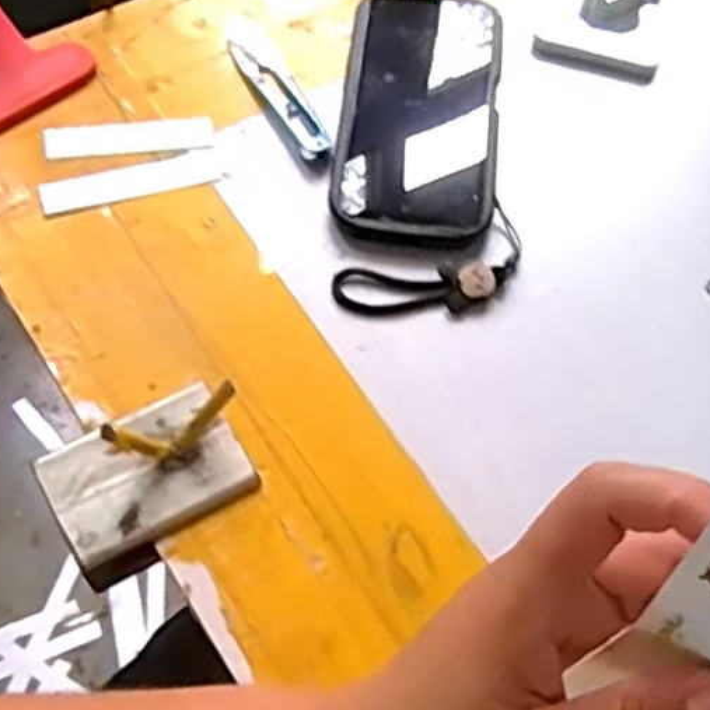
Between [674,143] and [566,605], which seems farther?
[674,143]

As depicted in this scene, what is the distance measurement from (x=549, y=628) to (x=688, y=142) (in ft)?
1.150

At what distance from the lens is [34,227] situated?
0.465m

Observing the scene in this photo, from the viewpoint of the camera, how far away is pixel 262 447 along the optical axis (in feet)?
1.330

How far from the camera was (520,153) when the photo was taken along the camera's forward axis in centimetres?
48.5

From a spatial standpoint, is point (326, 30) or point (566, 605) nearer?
point (566, 605)

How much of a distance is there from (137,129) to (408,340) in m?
0.185

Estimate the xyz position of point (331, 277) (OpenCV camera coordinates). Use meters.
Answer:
(-0.011, -0.037, 0.452)

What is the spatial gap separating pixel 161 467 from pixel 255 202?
15.2cm

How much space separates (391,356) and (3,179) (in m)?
0.215

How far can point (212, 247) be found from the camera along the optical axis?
461 millimetres

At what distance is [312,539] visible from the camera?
0.387 metres

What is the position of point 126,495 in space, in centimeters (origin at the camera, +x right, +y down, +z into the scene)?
(-9.6, 5.9, 39.1)

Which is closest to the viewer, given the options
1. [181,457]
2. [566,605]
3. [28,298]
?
[566,605]

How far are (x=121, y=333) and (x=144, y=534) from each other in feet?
0.335

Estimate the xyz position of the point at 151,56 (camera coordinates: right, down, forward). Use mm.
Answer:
(-111, -163, 525)

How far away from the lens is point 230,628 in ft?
1.208

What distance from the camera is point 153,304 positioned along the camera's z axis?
446 millimetres

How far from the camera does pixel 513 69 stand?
1.704ft

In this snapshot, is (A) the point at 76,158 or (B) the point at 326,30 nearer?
(A) the point at 76,158

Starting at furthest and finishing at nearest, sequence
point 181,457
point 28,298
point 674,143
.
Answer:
point 674,143
point 28,298
point 181,457

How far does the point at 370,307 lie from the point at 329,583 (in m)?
0.136

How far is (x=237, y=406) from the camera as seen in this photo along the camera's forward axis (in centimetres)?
41.3
